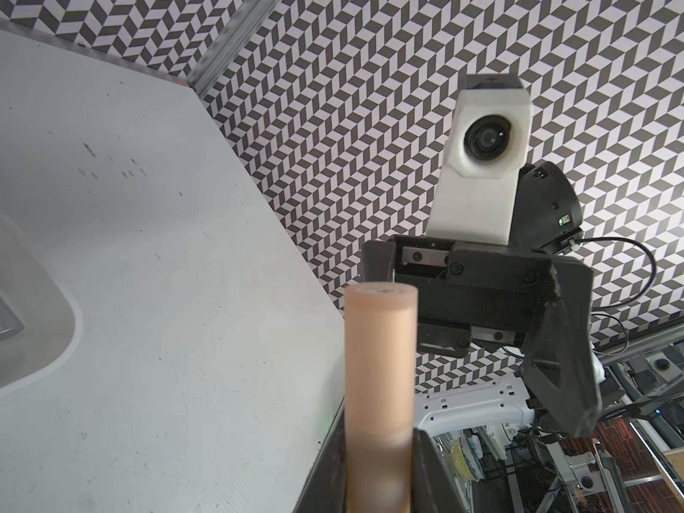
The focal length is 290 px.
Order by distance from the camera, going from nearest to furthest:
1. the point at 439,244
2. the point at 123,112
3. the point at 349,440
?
1. the point at 349,440
2. the point at 439,244
3. the point at 123,112

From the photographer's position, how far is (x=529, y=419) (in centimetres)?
39.2

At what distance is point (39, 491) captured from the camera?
0.815 ft

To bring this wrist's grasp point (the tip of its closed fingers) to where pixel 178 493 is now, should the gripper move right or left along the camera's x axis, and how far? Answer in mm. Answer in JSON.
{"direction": "left", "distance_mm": 186}

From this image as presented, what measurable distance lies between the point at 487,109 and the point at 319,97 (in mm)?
616

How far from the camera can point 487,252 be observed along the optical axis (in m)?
0.155

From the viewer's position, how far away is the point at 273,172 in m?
0.748

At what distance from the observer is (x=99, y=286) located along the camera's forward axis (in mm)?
362

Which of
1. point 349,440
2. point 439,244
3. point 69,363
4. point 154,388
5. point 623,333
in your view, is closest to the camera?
point 349,440

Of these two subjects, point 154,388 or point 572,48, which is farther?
point 572,48

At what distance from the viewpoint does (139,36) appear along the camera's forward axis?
1.869 ft

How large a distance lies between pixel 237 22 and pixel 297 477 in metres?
0.828

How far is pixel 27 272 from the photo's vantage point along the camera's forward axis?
0.286m

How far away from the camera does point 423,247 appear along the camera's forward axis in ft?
0.581

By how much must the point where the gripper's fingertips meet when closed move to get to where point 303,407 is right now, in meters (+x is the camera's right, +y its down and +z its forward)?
(-0.075, 0.199, 0.416)

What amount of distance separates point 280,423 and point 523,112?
0.488 metres

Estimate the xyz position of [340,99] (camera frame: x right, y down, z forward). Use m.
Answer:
(0.002, -0.321, 0.658)

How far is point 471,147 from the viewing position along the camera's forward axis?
0.139 metres

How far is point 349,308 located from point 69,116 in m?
0.564

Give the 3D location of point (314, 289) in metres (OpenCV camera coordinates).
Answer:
(-0.064, 0.082, 0.719)

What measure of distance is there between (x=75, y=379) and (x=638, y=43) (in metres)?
0.910

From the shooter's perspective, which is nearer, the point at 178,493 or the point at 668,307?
the point at 178,493

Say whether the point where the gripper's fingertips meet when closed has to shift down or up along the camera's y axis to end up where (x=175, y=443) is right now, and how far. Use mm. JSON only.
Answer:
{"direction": "down", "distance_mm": 148}

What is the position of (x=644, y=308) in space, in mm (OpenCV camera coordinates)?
(647, 102, 560)

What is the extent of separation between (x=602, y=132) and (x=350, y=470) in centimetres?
71.0

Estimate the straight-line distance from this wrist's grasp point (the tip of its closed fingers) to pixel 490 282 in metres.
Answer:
0.110

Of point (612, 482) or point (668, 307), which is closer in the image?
point (612, 482)
